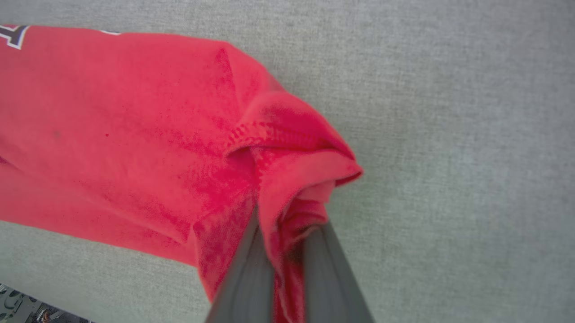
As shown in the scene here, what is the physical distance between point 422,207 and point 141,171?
165mm

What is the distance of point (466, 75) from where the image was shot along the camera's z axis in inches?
4.33

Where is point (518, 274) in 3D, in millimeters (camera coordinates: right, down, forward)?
(125, 63, 108)

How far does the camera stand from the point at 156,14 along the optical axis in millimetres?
130

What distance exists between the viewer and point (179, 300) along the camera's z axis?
139mm

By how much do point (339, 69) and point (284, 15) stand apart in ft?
0.143

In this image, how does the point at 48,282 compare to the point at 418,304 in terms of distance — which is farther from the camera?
the point at 48,282

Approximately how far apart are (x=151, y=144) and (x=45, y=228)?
116 millimetres

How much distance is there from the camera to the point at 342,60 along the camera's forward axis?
117 millimetres

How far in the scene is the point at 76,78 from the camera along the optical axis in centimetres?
13.8

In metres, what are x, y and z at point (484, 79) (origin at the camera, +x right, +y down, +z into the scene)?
(0.103, -0.040, 0.109)

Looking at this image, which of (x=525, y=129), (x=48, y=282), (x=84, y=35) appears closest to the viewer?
(x=525, y=129)

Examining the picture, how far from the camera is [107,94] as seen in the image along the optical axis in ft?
0.446

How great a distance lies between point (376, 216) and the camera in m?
0.117

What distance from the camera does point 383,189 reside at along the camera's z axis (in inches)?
4.56

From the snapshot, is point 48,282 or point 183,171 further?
point 48,282

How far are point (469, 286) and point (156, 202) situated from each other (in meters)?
0.186

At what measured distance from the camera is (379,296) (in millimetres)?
119

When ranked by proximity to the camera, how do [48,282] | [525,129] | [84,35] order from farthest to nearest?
[48,282] → [84,35] → [525,129]

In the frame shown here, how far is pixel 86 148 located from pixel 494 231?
247 millimetres

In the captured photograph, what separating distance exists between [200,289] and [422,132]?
0.523 feet

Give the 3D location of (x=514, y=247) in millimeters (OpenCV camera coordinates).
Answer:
(121, 48, 108)

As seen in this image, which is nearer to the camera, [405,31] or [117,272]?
[405,31]
